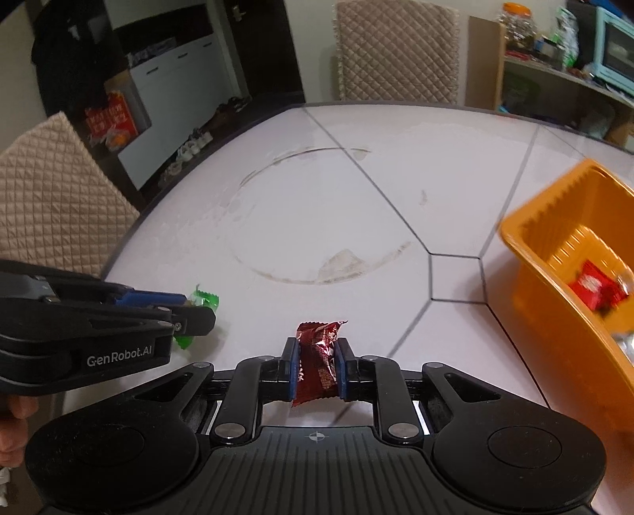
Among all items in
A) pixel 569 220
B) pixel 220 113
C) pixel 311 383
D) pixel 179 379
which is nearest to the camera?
pixel 179 379

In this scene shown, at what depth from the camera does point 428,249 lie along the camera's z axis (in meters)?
0.235

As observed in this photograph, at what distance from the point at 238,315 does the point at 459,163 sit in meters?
0.293

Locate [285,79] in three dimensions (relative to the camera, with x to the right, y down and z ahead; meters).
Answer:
(-0.305, -1.874, 2.394)

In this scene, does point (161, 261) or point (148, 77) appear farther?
point (148, 77)

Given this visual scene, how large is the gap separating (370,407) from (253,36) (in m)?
3.073

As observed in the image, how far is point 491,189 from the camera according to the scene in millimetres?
271

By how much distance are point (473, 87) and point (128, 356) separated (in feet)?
4.258

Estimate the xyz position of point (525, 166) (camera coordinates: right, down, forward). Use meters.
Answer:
(0.266, -0.138, 0.291)

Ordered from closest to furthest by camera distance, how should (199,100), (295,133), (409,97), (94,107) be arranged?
(295,133)
(409,97)
(94,107)
(199,100)

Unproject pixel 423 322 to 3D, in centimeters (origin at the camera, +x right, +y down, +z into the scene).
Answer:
(7.5, 3.4, 19.7)

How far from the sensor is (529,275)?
15.4 cm

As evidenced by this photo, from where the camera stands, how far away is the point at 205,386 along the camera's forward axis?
80 mm

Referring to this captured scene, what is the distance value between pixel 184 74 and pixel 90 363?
262.0cm

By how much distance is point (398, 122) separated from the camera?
386 mm

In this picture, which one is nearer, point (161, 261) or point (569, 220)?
point (569, 220)

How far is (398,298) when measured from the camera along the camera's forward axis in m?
0.212

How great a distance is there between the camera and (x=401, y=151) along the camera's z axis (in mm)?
333

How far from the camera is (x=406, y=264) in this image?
230mm

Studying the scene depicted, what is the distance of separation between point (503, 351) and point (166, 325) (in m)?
0.205

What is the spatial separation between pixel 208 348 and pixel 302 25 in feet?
4.268

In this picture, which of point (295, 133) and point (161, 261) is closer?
point (161, 261)

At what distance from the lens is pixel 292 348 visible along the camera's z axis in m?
0.118
